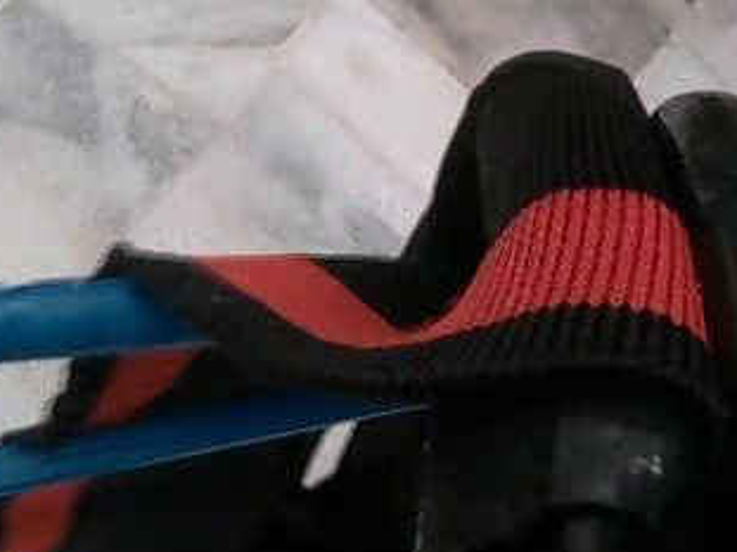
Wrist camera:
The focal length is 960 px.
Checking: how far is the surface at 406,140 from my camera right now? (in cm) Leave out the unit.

92.9

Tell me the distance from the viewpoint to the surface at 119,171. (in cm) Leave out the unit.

91.3

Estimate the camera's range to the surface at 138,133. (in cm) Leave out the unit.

92.8

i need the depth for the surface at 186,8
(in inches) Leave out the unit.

38.7

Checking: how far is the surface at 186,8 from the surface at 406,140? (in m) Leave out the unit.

0.264

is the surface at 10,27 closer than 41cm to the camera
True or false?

false

